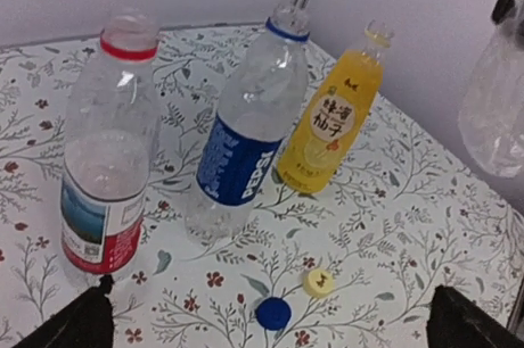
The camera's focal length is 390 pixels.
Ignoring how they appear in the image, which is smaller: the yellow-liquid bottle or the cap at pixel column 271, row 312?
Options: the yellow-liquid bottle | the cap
the cap
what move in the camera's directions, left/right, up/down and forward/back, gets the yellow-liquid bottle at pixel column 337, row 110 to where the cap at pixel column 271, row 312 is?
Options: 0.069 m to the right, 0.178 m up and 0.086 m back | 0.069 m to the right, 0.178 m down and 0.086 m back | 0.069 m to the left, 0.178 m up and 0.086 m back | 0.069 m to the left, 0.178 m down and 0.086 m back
0.069 m to the left, 0.178 m down and 0.086 m back
